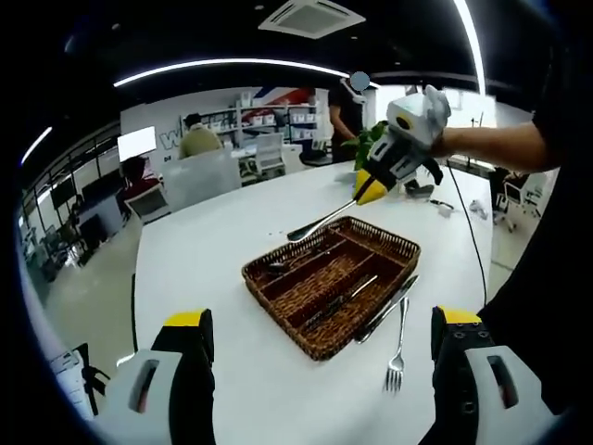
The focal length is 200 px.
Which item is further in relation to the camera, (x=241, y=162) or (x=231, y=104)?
(x=231, y=104)

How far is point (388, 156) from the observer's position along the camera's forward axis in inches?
10.39

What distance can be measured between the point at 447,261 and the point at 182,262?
74.9 cm

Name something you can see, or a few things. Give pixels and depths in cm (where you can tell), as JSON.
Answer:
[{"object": "fork", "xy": [398, 348], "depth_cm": 26.1}, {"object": "knife", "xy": [389, 310], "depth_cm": 33.5}, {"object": "plant", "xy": [372, 139]}, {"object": "brown wicker tray", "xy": [253, 273]}, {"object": "white table", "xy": [213, 250], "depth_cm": 52.8}, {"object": "utensil", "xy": [323, 222]}]

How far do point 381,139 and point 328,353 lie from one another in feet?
1.113

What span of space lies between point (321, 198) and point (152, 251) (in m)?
0.725

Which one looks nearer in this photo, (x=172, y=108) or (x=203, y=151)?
(x=203, y=151)

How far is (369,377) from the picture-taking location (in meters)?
0.223

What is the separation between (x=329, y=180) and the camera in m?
1.103

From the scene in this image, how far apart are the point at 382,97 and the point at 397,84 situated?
2.261 ft

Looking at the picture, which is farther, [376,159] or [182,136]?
[182,136]

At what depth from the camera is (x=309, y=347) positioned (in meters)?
0.247

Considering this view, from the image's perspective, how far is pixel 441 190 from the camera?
3.089ft

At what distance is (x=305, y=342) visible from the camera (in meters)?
0.249

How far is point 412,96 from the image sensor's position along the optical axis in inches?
7.55

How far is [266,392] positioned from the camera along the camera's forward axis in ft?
0.673

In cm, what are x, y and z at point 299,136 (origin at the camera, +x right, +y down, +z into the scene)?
(-42.4, -261.2, 513.0)

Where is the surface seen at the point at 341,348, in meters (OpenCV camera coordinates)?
(0.043, 0.193, 0.274)
